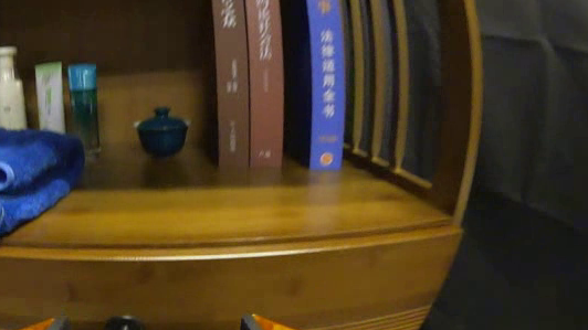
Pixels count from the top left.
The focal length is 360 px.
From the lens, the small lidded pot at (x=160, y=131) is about 16.3 inches away.
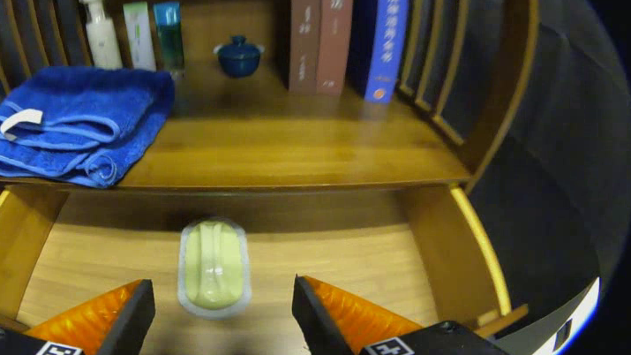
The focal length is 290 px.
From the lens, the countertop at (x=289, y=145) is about 11.0 inches away.
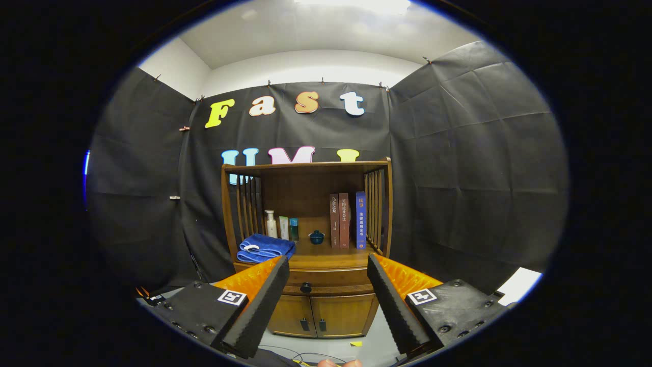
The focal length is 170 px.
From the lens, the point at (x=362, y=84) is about 51.3 inches away.
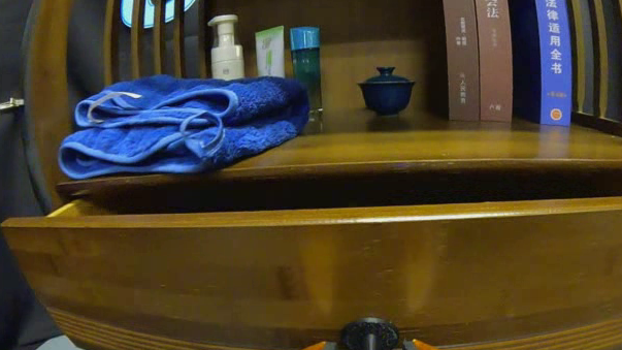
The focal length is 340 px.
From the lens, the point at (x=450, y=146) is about 8.2 inches away.
